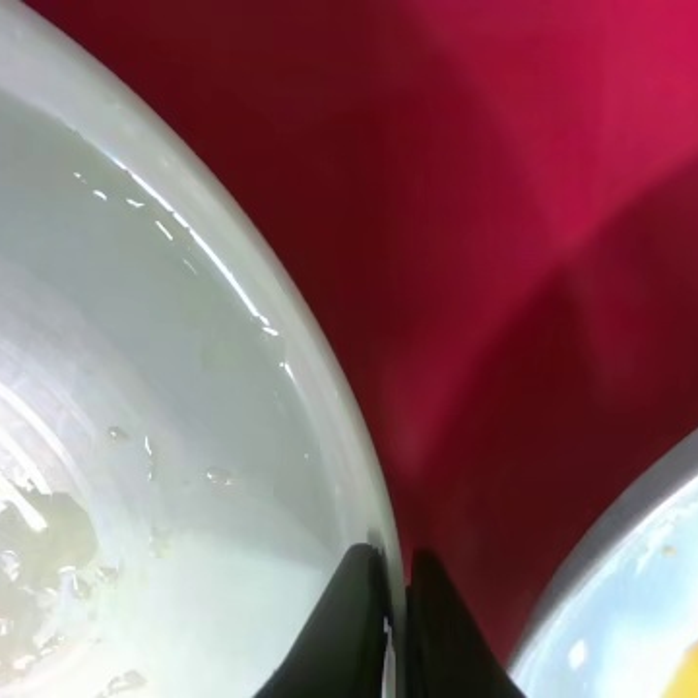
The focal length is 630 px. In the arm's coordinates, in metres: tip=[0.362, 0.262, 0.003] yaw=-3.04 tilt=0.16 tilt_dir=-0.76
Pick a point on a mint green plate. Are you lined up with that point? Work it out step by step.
Mint green plate: pixel (8, 388)
Where the gripper would land: (396, 544)
Gap right in the picture ≈ -0.063 m
Gap up in the picture ≈ 0.024 m
Picture right, in the arm's axes = (cos(yaw), sin(yaw)) = (cos(-3.04), sin(-3.04)) = (-0.995, -0.101)
Picture up, in the arm's axes = (-sin(yaw), cos(yaw)) = (0.101, -0.995)
Move = gap right · picture right + gap up · picture up = -0.063 · (-0.995, -0.101) + 0.024 · (0.101, -0.995) = (0.065, -0.018) m
Target = tip + move = (0.362, 0.262) + (0.065, -0.018) = (0.427, 0.244) m
Distance to move = √(0.065² + (-0.018)²) = 0.067 m
Lined up (within 0.02 m)? 0.067 ≥ 0.02, so no
